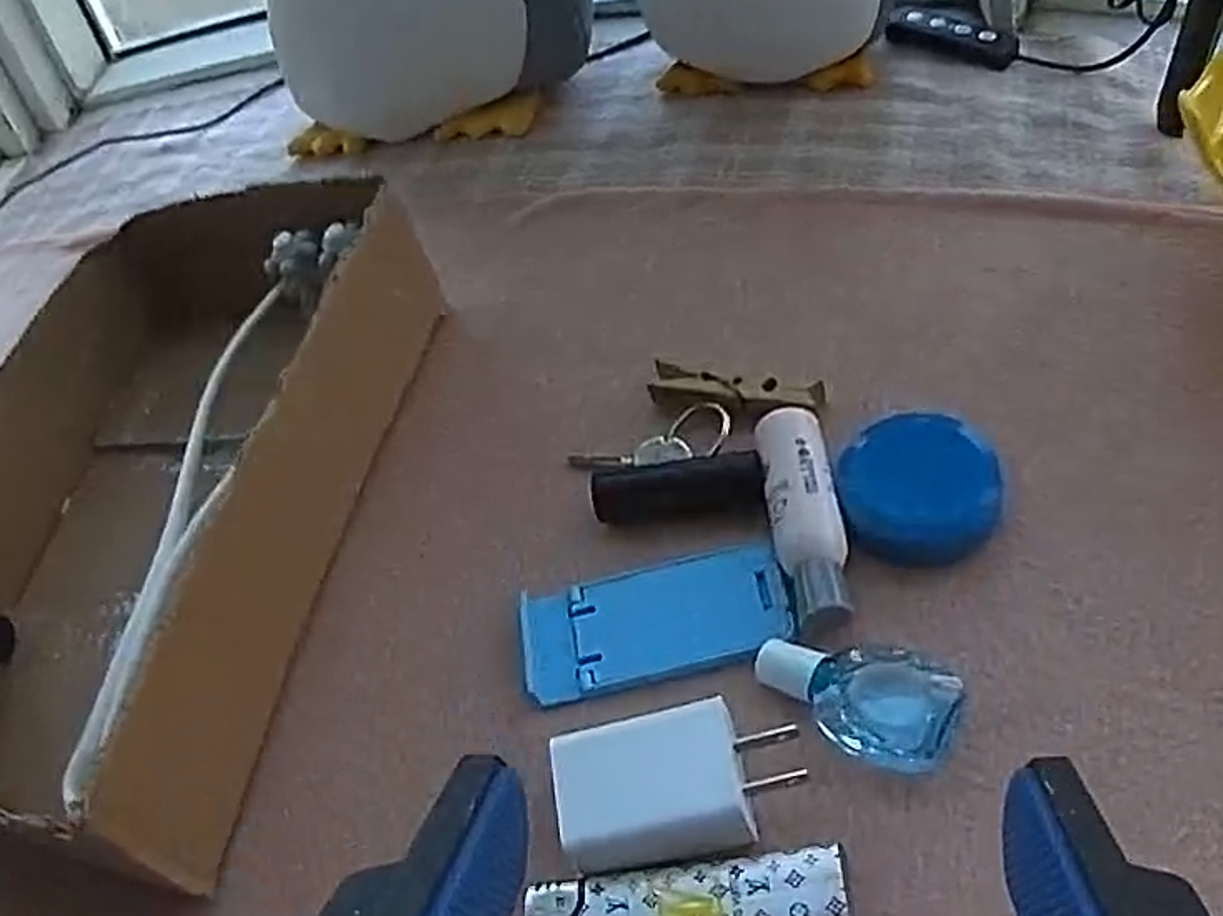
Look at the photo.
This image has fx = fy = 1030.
After a 90-degree clockwise rotation of the image, is the blue lid at pixel [918, 487] positioned above or below the white usb charger at pixel [640, 786]? Format: JSON
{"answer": "below"}
If a robot misplaced the blue lid at pixel [918, 487] onto the white usb charger at pixel [640, 786]'s location, which direction in the image fixes it, left or right? Format: JSON
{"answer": "right"}
